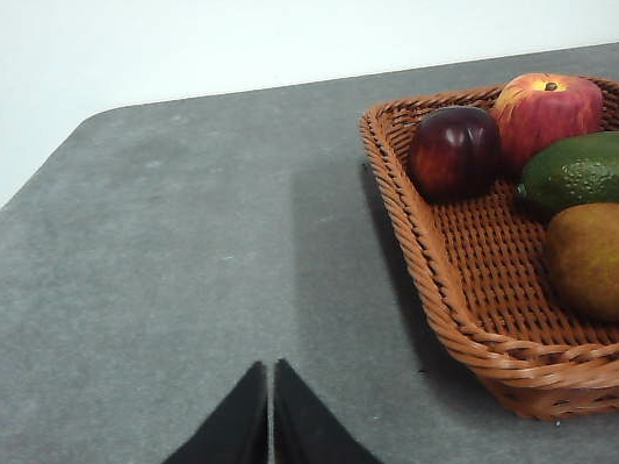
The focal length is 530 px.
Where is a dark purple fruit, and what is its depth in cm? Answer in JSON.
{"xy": [453, 149], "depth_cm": 34.4}
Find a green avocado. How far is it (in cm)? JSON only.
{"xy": [582, 170], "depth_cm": 30.6}
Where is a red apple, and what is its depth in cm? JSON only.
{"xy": [546, 109], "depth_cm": 34.2}
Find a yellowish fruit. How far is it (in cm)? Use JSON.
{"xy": [592, 261], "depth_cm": 24.7}
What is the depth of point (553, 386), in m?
0.185
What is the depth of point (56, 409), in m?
0.278
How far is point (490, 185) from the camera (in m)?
0.371
